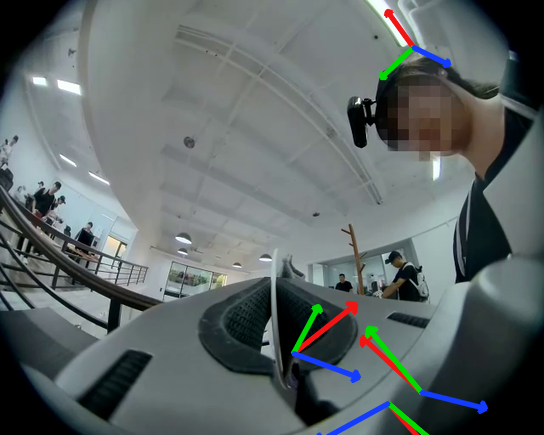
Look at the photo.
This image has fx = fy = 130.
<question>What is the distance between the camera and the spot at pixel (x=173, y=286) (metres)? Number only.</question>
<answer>5.08</answer>
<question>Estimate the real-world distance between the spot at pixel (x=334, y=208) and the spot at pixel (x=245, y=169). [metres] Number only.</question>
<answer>2.86</answer>
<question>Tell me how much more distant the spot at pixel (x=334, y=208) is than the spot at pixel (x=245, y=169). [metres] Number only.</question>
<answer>0.76</answer>
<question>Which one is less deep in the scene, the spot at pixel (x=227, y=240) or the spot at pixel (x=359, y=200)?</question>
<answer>spot at pixel (x=359, y=200)</answer>
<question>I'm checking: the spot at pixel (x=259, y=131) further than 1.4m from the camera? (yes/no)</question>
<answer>Yes</answer>
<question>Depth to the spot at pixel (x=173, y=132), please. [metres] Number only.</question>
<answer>2.09</answer>
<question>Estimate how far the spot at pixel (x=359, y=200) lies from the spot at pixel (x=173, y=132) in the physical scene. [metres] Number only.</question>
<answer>5.18</answer>
